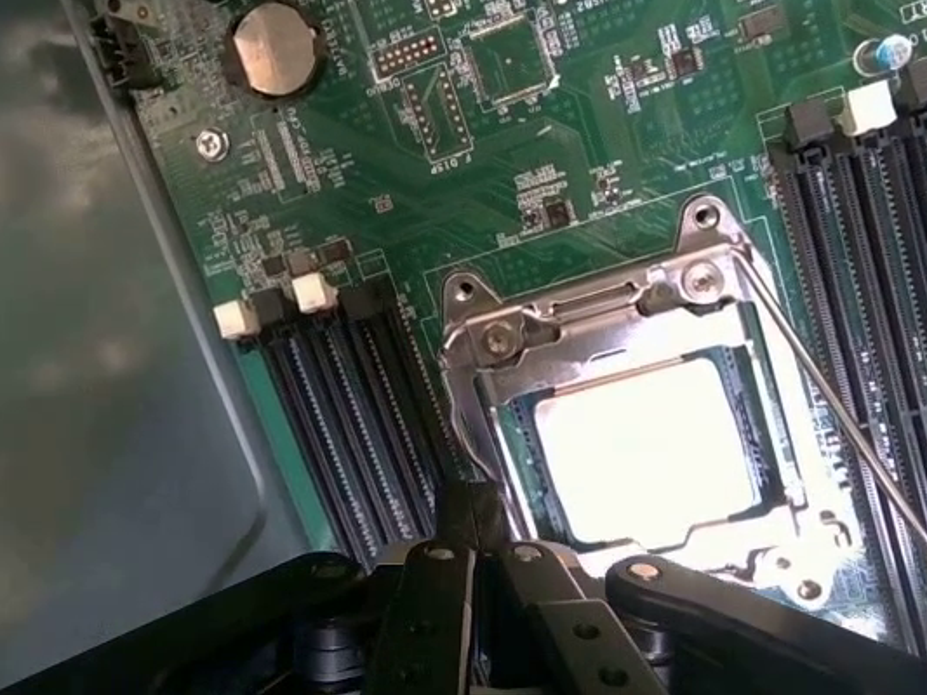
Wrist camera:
Estimate the cpu's real width, not how big it looks in the image.
Approximately 0.044 m
